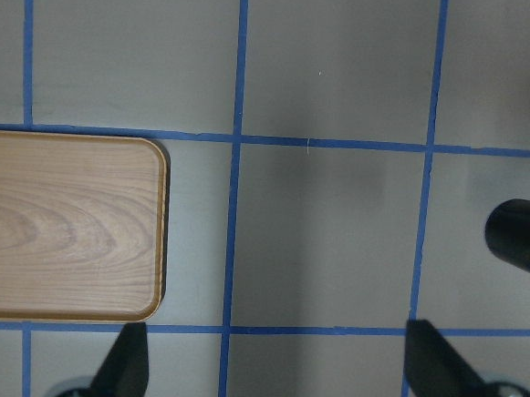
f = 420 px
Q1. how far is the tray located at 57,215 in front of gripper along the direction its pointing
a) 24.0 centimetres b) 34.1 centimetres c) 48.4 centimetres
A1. b

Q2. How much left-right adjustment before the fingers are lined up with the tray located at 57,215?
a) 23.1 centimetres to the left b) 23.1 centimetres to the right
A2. a

